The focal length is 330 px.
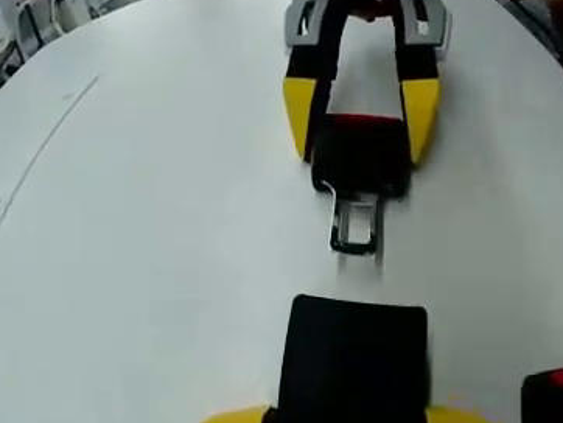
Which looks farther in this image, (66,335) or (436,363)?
(66,335)

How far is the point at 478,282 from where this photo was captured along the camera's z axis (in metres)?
0.134

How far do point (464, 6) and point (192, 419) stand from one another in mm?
550

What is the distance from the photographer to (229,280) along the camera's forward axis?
0.516 ft

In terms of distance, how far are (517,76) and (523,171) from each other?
142 millimetres

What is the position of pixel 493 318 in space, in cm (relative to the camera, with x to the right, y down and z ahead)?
(9.7, 4.8, 12.2)

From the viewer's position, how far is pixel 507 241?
0.143m

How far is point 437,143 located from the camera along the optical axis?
0.191m

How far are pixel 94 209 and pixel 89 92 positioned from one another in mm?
216

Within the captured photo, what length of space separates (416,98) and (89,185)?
0.759 ft

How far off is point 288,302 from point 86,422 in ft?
0.421

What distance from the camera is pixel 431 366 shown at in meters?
0.116

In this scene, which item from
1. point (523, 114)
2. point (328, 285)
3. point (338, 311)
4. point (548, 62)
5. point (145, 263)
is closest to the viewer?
point (338, 311)

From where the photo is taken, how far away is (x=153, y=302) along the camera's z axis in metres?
0.157

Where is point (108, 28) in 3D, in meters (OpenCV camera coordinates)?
(-0.367, -0.375, 0.528)

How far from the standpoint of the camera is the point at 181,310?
0.152 metres

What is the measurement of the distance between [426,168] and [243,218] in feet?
0.359

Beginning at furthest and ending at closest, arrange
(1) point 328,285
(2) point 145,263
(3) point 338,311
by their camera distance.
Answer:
(2) point 145,263 → (1) point 328,285 → (3) point 338,311

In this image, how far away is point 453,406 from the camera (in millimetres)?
104

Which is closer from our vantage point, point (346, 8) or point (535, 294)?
point (535, 294)

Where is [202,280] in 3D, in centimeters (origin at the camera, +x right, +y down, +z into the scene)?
(-4.0, 3.4, 15.9)

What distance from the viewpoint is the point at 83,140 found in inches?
10.47

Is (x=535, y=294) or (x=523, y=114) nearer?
(x=535, y=294)
